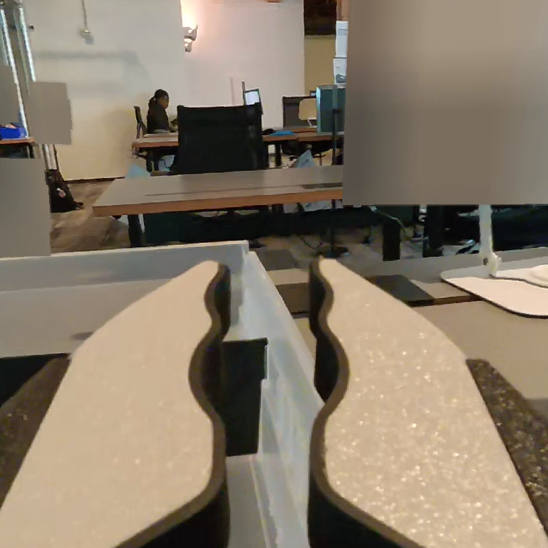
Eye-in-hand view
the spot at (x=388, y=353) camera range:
9 cm
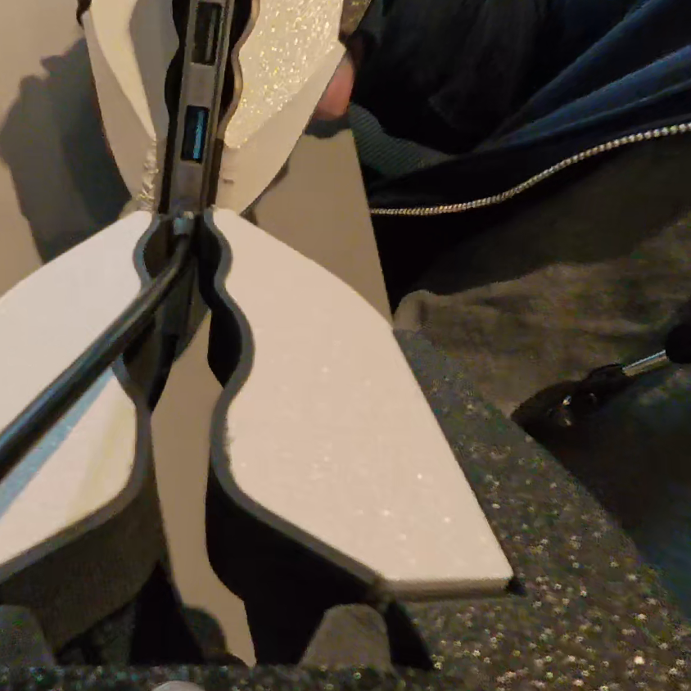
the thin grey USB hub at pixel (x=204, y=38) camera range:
13 cm
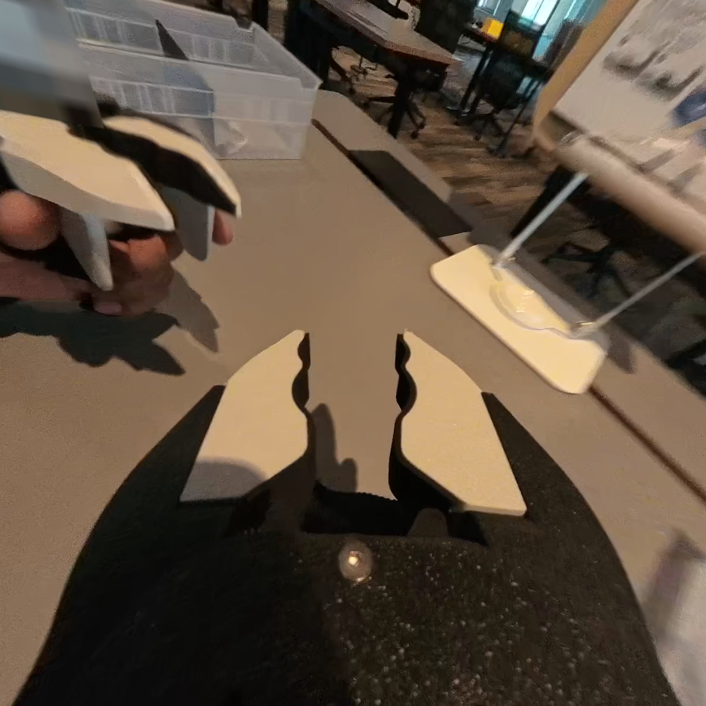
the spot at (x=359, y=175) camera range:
50 cm
